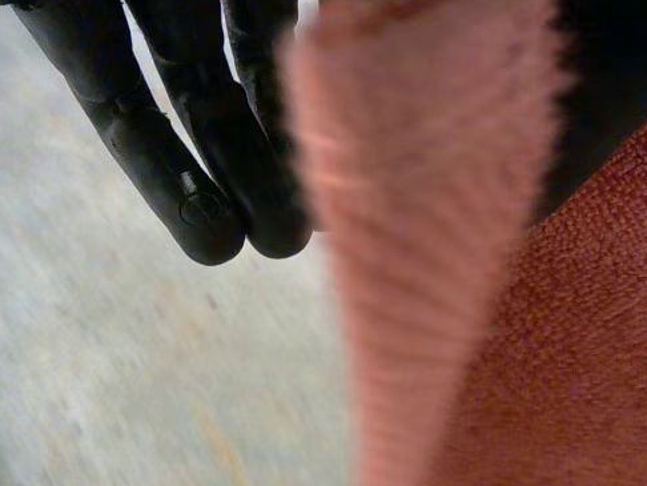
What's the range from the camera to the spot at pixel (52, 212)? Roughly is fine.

Approximately 0.60 meters.

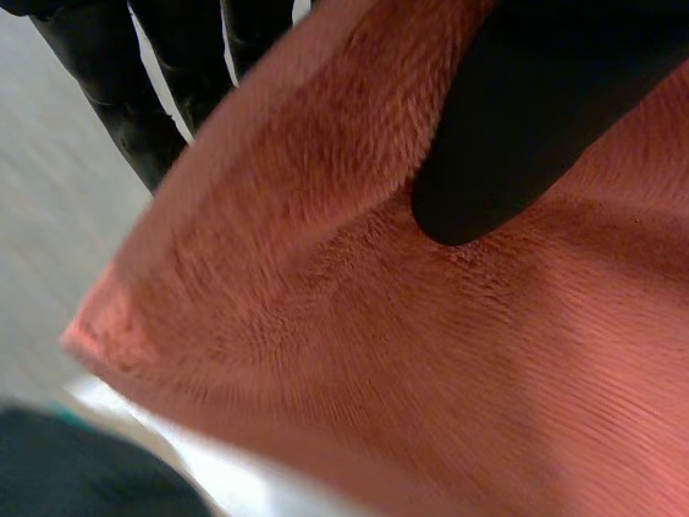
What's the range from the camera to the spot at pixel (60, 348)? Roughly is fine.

Approximately 0.52 meters.

